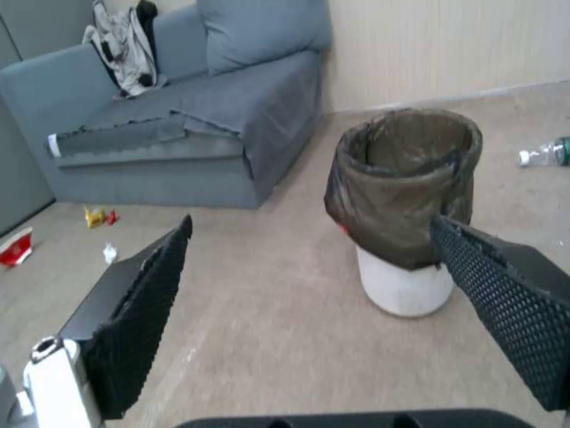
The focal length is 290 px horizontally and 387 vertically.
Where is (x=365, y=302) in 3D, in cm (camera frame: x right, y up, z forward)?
(17.9, -13.9, 63.8)

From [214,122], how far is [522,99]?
1.272 metres

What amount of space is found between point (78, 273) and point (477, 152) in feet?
4.037

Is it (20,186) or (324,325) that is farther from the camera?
(20,186)

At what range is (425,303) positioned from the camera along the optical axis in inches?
21.65

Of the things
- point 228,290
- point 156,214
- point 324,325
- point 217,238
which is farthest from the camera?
point 156,214

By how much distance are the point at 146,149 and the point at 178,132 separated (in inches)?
7.92

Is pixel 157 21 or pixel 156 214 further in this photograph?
pixel 157 21

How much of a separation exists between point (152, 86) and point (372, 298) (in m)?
1.640

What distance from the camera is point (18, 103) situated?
1.451 metres

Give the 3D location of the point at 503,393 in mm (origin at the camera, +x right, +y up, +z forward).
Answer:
(340, -204, 446)

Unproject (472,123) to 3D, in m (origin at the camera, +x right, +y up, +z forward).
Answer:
(0.332, 0.124, 0.507)

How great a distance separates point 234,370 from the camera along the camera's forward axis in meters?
0.594

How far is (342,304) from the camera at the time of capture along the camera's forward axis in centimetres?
64.8

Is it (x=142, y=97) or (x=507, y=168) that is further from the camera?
(x=142, y=97)

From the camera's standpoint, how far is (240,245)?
0.907 metres

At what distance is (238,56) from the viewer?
57.27 inches

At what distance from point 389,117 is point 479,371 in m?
0.395

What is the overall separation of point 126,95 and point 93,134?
591 mm

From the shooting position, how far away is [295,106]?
1.192 m

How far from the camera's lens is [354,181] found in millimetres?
475

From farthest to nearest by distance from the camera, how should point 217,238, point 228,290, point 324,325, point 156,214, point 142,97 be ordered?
1. point 142,97
2. point 156,214
3. point 217,238
4. point 228,290
5. point 324,325

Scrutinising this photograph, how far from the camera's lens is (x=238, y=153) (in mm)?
920
